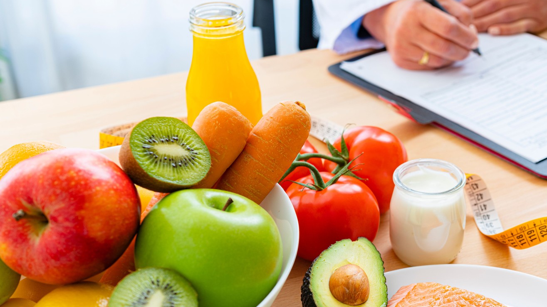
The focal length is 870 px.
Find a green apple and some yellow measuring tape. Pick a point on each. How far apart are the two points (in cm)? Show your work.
Green apple: pixel (213, 251), depth ≈ 46.3 cm
Yellow measuring tape: pixel (536, 232), depth ≈ 60.8 cm
Difference across the image ≈ 19.5 cm
Depth difference = 60.8 - 46.3 = 14.5 cm
Distance = sqrt(difference across the image^2 + depth difference^2) = sqrt(19.5^2 + 14.5^2) = 24.3 cm
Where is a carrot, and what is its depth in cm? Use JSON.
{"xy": [223, 156], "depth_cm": 52.6}
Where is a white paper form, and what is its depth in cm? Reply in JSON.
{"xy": [509, 91], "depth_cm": 79.7}
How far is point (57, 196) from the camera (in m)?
0.45
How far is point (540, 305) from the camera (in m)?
0.56
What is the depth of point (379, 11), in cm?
89.2
